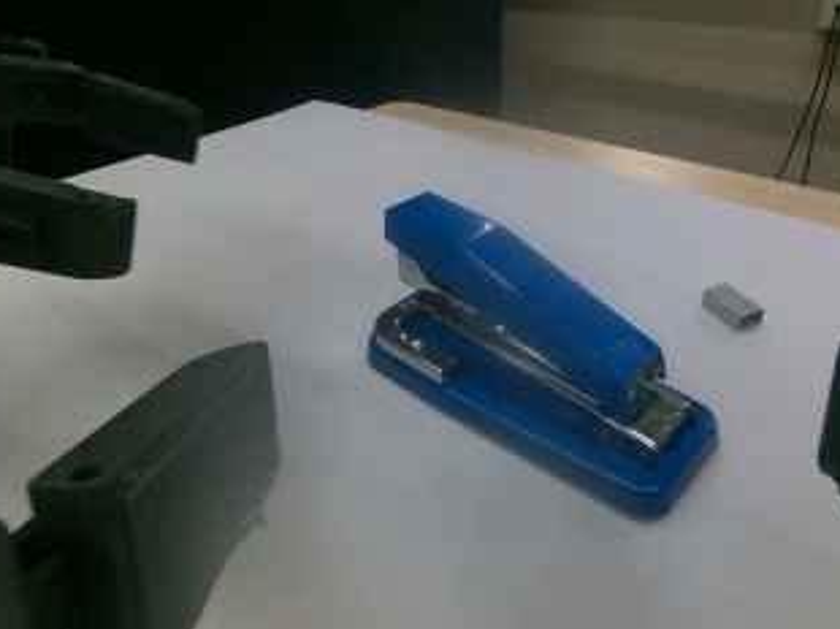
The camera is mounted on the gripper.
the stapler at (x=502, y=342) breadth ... 58 mm
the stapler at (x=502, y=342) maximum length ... 127 mm
